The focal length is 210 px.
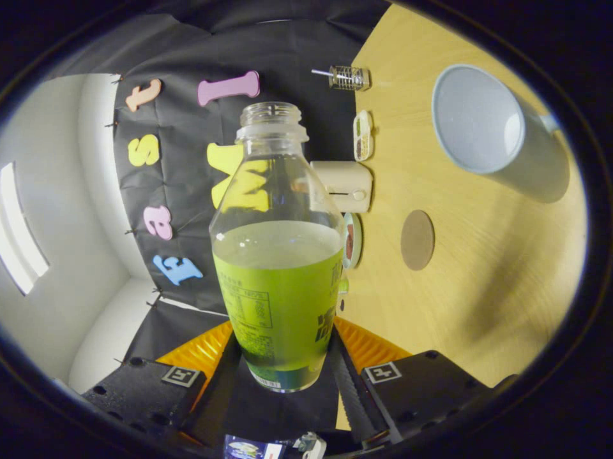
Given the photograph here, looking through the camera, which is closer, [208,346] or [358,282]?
[208,346]

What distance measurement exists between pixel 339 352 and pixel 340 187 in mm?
523

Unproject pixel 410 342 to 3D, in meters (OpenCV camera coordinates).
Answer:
(0.190, 0.221, 0.271)

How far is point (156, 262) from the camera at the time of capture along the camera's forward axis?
109.3 centimetres

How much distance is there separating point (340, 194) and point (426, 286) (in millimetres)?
385

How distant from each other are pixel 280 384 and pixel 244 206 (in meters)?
0.129

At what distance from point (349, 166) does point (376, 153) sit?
0.321 ft

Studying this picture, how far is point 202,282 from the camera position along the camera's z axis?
3.659 ft

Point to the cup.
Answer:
[479, 118]

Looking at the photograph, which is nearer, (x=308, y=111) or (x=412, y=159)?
(x=412, y=159)

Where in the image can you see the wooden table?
[483,254]

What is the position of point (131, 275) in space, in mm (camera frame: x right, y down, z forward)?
(-1584, 477, 1318)

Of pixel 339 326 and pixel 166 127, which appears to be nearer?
pixel 339 326

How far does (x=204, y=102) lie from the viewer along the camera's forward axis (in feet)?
2.097

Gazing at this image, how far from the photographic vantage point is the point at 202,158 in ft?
2.564

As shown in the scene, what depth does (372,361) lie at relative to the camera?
0.241ft

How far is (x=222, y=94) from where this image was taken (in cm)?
61.9

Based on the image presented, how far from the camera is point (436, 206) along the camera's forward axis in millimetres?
273

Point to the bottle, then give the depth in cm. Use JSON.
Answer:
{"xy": [278, 254], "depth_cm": 7.3}

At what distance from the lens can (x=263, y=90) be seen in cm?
61.0
